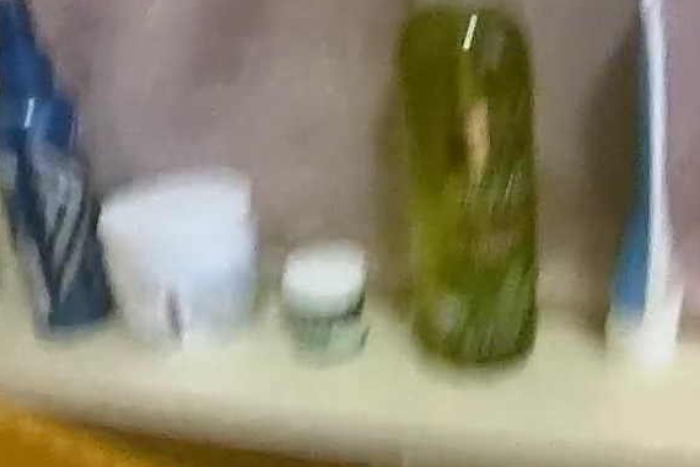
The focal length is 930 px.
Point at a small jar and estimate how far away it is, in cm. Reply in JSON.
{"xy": [326, 301], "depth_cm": 35.7}
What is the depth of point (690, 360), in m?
0.326
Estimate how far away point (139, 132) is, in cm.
39.5
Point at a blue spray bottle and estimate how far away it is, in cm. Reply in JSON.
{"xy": [47, 215], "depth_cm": 38.4}
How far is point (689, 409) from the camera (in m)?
0.300
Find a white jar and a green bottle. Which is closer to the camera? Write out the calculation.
White jar: pixel (182, 258), depth ≈ 35.7 cm
Green bottle: pixel (467, 191), depth ≈ 30.9 cm
Compare the depths: 30.9 < 35.7
Closer: green bottle
